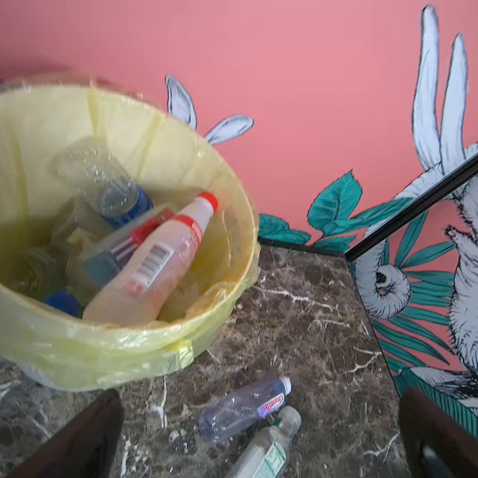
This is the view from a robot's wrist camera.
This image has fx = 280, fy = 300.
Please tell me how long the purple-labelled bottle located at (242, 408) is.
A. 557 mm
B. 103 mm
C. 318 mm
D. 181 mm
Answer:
D
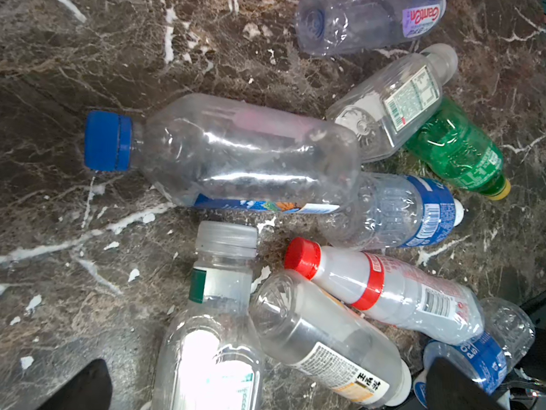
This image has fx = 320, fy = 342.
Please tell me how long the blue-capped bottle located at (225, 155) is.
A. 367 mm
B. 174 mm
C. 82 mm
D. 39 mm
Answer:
B
